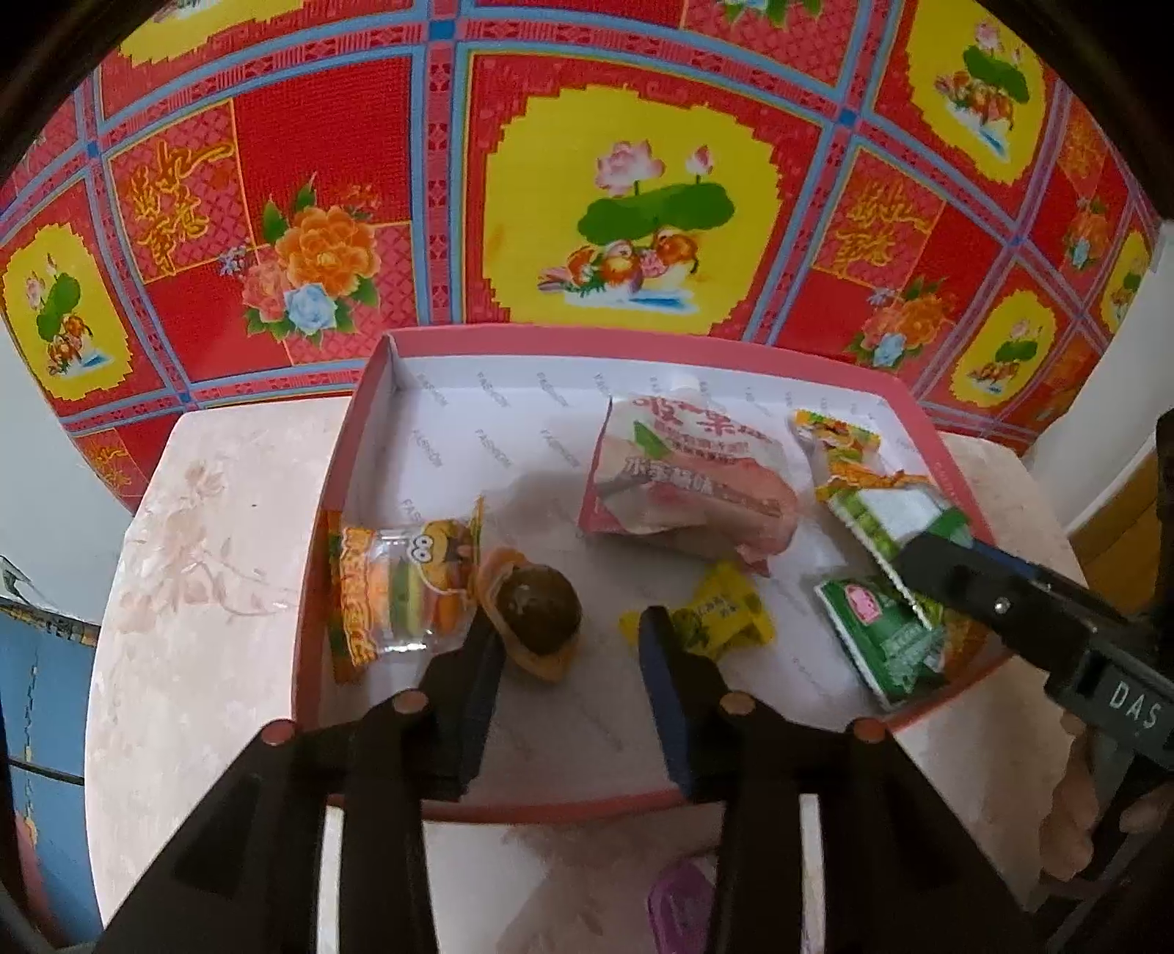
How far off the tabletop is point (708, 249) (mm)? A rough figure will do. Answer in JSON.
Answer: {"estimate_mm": 73}
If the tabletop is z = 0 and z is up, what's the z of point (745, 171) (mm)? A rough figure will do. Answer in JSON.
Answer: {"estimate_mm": 110}
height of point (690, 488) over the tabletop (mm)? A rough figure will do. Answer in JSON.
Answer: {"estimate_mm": 34}
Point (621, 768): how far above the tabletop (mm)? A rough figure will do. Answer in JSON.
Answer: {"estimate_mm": 0}
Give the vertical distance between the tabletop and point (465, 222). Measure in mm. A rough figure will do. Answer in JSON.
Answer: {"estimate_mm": 76}
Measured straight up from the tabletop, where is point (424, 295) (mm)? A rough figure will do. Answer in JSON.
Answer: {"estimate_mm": 45}
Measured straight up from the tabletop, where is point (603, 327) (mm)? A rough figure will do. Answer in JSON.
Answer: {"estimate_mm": 29}
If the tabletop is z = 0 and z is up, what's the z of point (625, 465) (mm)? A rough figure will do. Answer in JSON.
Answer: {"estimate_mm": 34}
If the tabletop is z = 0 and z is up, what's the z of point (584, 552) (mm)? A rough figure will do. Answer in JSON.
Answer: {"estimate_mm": 0}
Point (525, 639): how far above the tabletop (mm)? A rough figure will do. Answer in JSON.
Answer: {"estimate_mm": 21}
